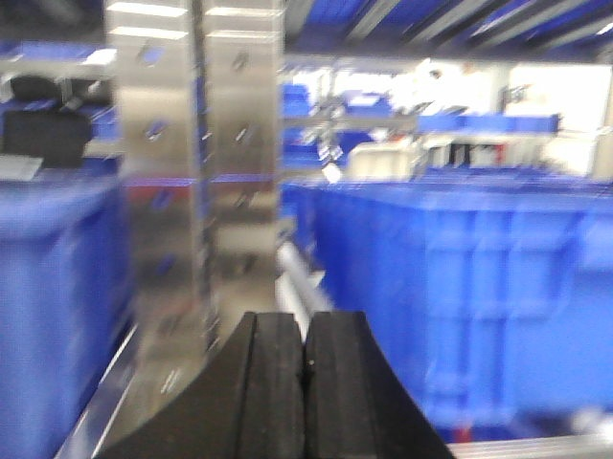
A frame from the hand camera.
Now determine: pixel (144,267) or pixel (41,404), which is farther from the camera? Pixel (144,267)
Depth to pixel (602,348), please. Answer in millimeters. 335 millimeters
Find the distance between pixel (408,56) and the camera. Answer in millimeters. 1010 millimeters
